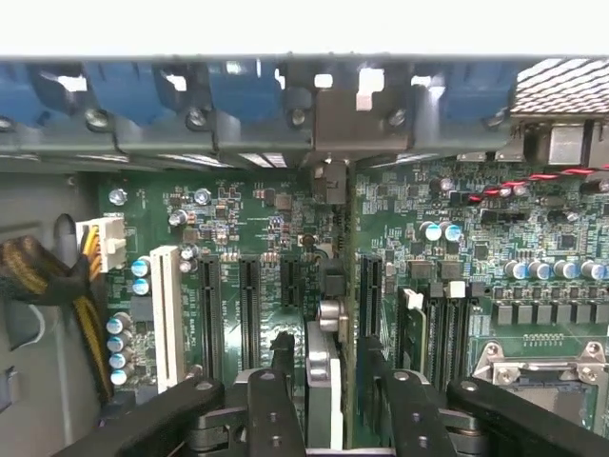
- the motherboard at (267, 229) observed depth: 0.190 m
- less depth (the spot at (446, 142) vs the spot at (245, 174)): the spot at (446, 142)
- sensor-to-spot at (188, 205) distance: 0.187 m
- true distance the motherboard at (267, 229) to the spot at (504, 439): 0.132 m
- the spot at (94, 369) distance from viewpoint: 0.191 m
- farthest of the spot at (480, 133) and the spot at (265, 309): the spot at (265, 309)
